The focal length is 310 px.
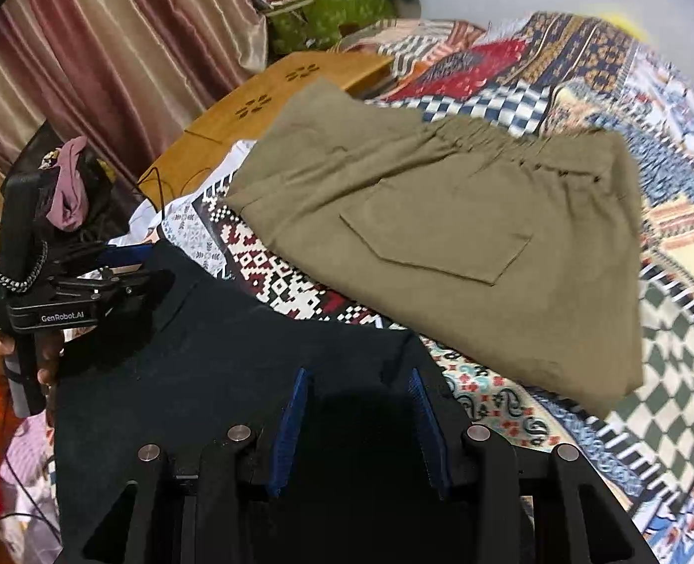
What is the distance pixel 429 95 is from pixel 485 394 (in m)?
0.338

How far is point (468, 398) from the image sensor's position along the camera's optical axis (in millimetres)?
117

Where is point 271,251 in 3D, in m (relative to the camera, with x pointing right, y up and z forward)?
(-0.057, 0.023, 0.225)

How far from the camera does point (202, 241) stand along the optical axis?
0.252 metres

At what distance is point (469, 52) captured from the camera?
0.348m

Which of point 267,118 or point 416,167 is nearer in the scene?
point 416,167

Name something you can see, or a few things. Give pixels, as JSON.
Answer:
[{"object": "black pants", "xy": [225, 359]}, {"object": "bedspread", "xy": [687, 369]}, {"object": "curtain", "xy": [115, 70]}]

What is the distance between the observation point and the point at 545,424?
10.0cm

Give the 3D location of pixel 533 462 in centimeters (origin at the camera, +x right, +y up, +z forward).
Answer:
(4.9, -4.6, 5.9)

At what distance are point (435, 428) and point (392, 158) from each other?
0.651 feet

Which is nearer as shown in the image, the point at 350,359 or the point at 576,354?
the point at 576,354

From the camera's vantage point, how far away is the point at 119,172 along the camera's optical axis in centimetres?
115.3

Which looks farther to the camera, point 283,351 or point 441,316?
point 283,351

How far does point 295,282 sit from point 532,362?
5.88 inches

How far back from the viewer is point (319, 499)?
3.97 inches

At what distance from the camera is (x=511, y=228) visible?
0.141 m

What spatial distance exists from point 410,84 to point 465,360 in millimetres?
417

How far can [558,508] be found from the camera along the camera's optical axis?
0.136 feet
